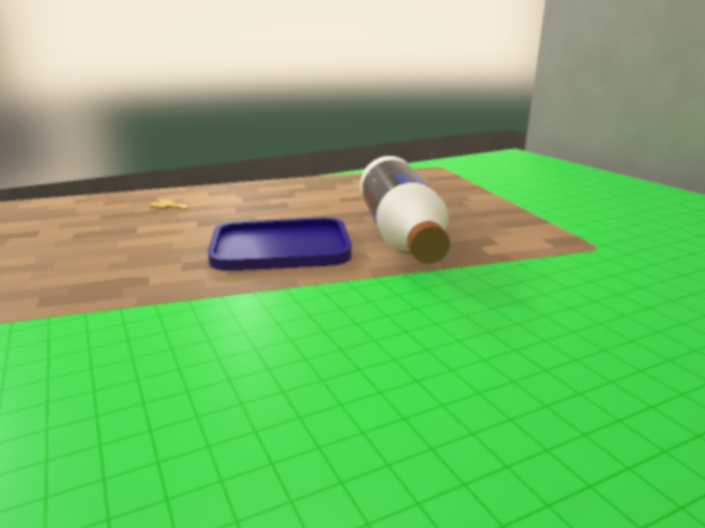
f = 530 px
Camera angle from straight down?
Approximately 66°.
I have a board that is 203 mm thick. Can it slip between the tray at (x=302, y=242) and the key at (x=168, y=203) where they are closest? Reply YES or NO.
NO.
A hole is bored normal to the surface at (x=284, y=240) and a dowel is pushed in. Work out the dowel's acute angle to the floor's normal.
Approximately 0°.
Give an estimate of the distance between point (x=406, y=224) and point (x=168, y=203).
Approximately 305 mm.
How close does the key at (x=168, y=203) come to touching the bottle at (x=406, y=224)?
Approximately 192 mm.
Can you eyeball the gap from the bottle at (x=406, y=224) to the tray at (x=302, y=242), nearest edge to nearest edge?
Approximately 26 mm.
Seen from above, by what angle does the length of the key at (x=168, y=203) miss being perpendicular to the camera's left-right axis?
Approximately 67°.
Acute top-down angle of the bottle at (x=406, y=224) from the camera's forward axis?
Approximately 7°.
